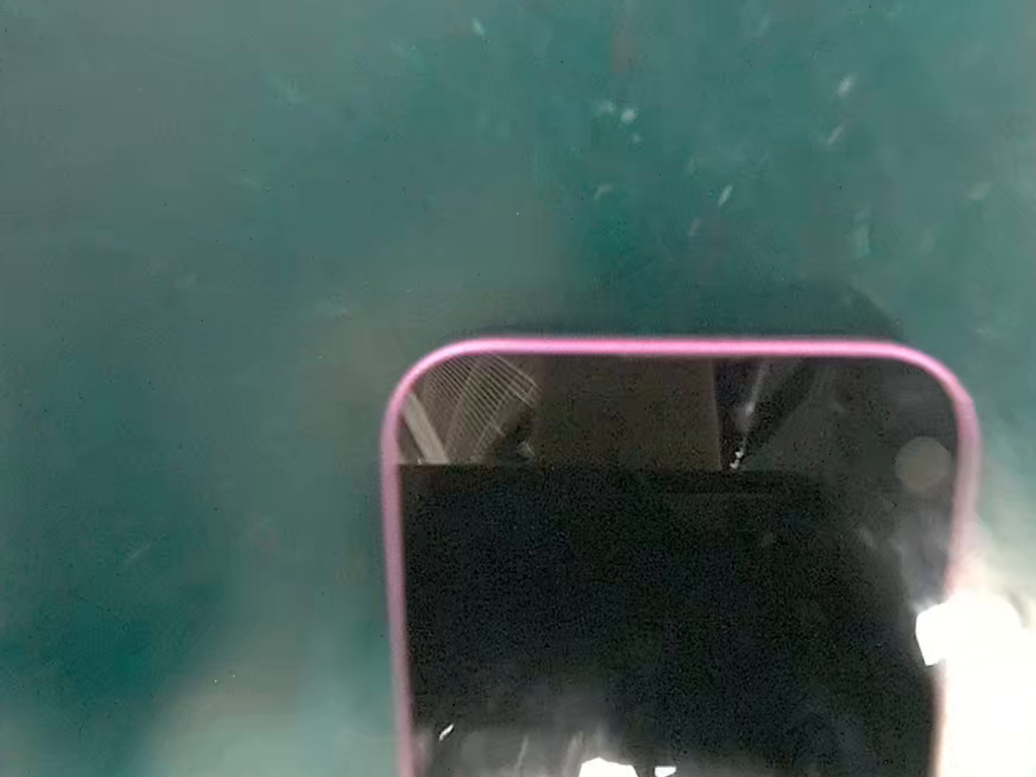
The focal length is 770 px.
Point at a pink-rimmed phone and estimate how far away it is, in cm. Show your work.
Location: (670, 753)
Edges: (398, 726), (942, 726)
Apparent size = 942 - 398 = 544 px
Actual size ≈ 7.4 cm
Depth = focal length × actual size / apparent size = 770 × 7.4 / 544 = 10.5 cm
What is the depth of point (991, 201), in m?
0.10
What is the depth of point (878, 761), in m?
0.10
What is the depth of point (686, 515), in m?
0.10
